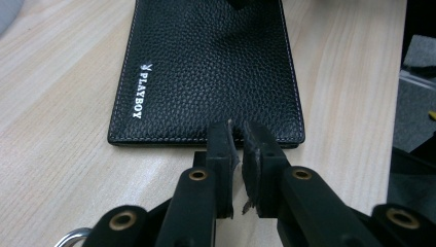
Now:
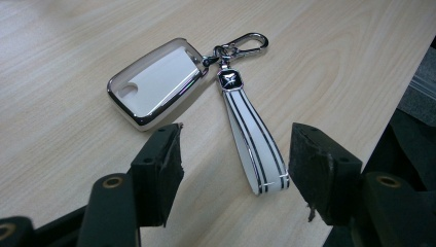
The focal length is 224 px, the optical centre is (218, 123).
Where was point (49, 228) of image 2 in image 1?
on the gripper
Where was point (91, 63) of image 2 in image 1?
out of view
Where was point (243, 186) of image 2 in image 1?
out of view
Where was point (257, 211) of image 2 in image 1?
out of view
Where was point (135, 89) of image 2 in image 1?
out of view
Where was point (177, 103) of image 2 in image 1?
out of view
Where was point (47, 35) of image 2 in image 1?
out of view
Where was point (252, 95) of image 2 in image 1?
out of view
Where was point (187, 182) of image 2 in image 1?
out of view
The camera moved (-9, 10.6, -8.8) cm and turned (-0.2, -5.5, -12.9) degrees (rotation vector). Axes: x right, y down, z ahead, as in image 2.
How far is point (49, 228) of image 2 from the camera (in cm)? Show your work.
In image 1: it moves with the camera, so can't triangulate
Depth by eye ≈ 6.0 cm
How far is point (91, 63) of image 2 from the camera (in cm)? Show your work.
In image 1: out of view, so can't triangulate
Depth by eye ≈ 16.0 cm
